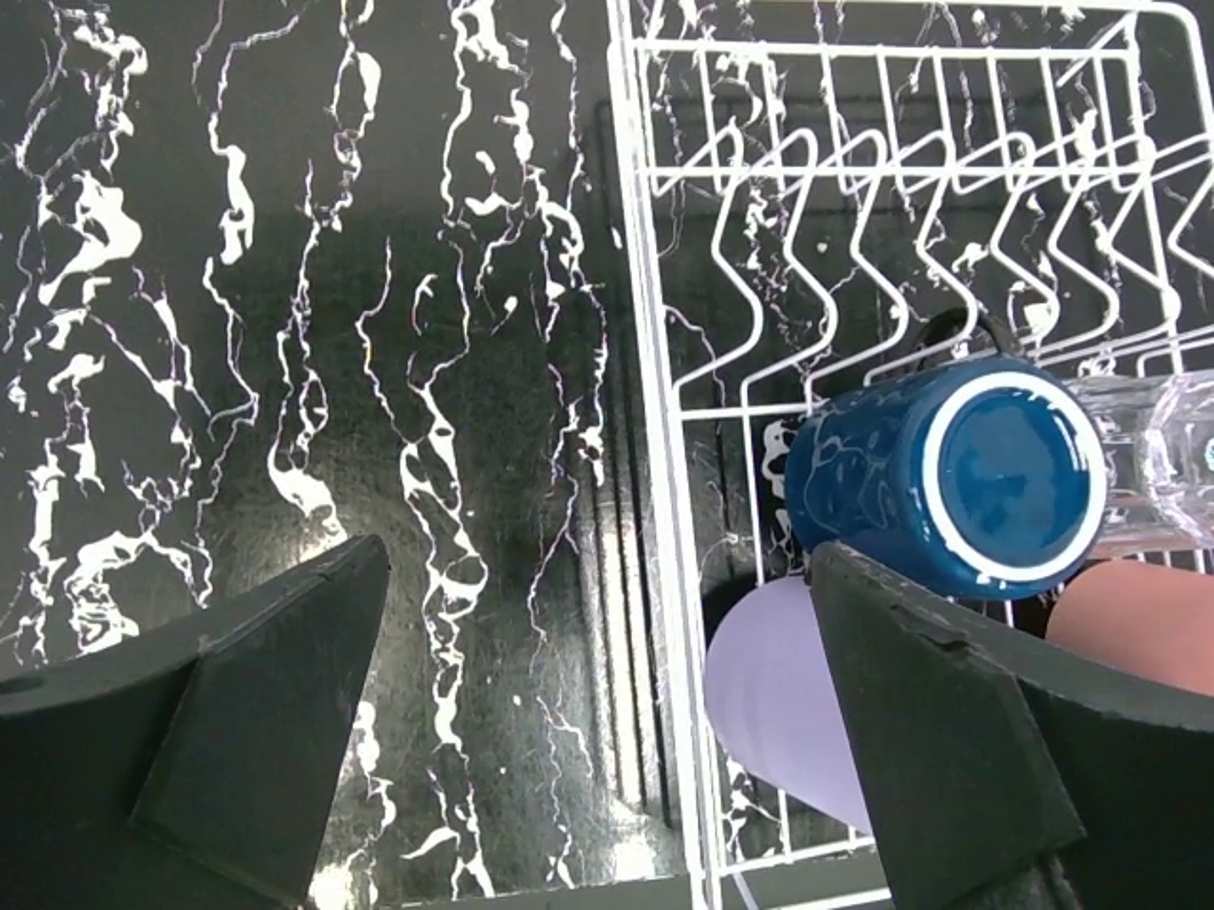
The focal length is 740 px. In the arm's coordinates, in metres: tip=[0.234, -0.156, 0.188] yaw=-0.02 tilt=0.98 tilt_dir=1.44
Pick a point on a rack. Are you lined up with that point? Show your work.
Rack: pixel (816, 169)
Spot straight below the gripper: (536, 548)
Offset right in the picture ~ 0.134 m
Offset up in the picture ~ 0.187 m
Picture right, in the arm's axes = (cos(yaw), sin(yaw)) = (cos(-0.02), sin(-0.02)) = (1.000, -0.020)
Picture up, in the arm's axes = (-sin(yaw), cos(yaw)) = (0.020, 1.000)
Move = offset right * picture right + offset up * picture up = 0.134 * (1.000, -0.020) + 0.187 * (0.020, 1.000) = (0.138, 0.184) m
Target = tip + move = (0.234, -0.156) + (0.138, 0.184) = (0.372, 0.028) m
Distance to move = sqrt(0.138**2 + 0.184**2) = 0.230 m
Lined up (within 0.02 m)? 0.230 >= 0.02, so no
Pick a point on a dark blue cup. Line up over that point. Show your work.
Dark blue cup: pixel (958, 473)
Spot straight below the gripper: (536, 548)
Offset right in the picture ~ 0.130 m
Offset up in the picture ~ 0.027 m
Picture right, in the arm's axes = (cos(yaw), sin(yaw)) = (cos(-0.02), sin(-0.02)) = (1.000, -0.020)
Picture up, in the arm's axes = (-sin(yaw), cos(yaw)) = (0.020, 1.000)
Move = offset right * picture right + offset up * picture up = 0.130 * (1.000, -0.020) + 0.027 * (0.020, 1.000) = (0.131, 0.024) m
Target = tip + move = (0.234, -0.156) + (0.131, 0.024) = (0.365, -0.132) m
Distance to move = sqrt(0.131**2 + 0.024**2) = 0.133 m
Lined up already (within 0.02 m)? 0.133 >= 0.02, so no
